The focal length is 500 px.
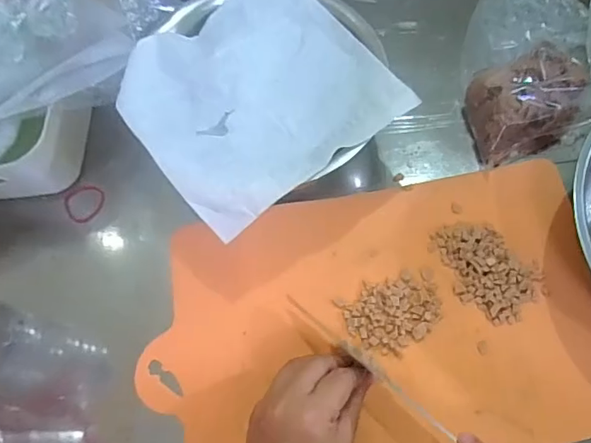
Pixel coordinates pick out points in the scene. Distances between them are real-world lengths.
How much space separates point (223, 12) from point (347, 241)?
0.704ft

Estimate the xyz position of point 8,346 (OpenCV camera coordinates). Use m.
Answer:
(-0.233, 0.106, 0.475)

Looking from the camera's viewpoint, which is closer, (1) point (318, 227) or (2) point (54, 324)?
(1) point (318, 227)

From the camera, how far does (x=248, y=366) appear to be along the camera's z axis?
402mm

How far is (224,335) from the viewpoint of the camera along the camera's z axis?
411 millimetres

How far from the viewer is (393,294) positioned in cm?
40.2

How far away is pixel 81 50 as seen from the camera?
1.421 ft

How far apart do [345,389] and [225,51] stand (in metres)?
0.281

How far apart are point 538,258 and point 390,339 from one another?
0.146 meters

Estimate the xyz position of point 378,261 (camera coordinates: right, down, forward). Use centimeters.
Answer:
(7.1, 3.4, 42.0)

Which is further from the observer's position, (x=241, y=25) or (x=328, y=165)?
(x=241, y=25)

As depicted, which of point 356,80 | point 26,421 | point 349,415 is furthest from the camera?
point 26,421

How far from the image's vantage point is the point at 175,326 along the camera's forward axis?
42.2cm

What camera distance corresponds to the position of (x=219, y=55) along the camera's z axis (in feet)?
1.403

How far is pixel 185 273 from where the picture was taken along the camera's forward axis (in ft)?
1.419

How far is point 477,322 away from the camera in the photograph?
0.387 meters

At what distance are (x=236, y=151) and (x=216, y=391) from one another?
0.182 meters

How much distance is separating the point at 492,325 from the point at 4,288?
0.479m

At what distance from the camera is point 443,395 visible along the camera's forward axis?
37.3 cm

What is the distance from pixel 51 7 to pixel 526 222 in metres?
0.400

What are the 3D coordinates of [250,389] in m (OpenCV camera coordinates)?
(-0.032, 0.130, 0.397)

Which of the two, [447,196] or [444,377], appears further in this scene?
[447,196]

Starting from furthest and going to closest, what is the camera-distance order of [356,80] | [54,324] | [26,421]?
[54,324] > [26,421] > [356,80]
